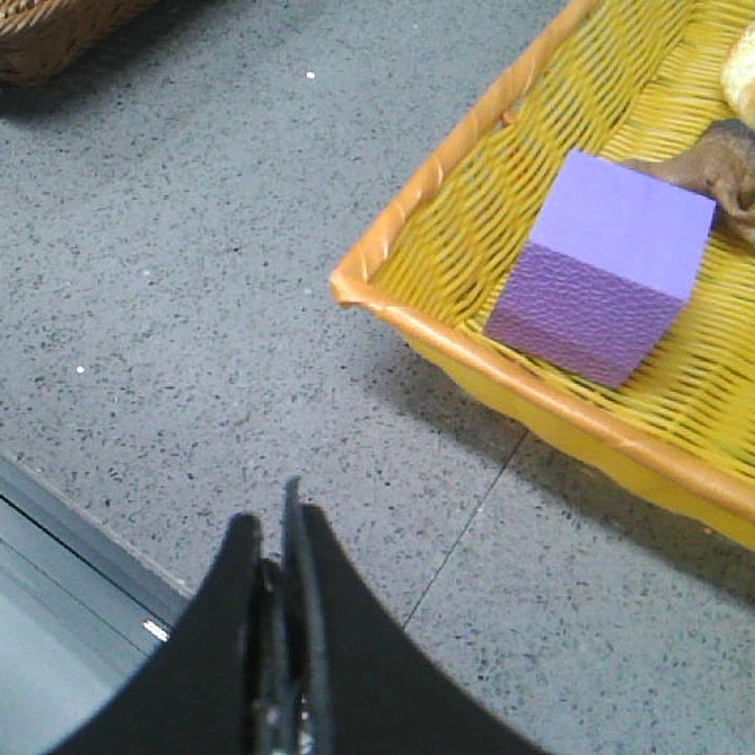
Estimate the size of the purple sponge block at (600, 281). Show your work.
True span ≈ 8.1 cm
Edge pixels: (564, 366), (645, 177)
Span in pixels = sqrt((645 - 564)^2 + (366 - 177)^2) = 206 px
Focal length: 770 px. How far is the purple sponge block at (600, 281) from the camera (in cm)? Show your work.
Distance = focal length * true span / span in pixels = 770 * 8.1 / 206 = 30.3 cm
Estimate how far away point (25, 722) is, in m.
1.035
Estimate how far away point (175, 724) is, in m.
0.065
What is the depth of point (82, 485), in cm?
31.9
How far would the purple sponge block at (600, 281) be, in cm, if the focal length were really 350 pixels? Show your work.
Distance = focal length * true span / span in pixels = 350 * 8.1 / 206 = 13.8 cm
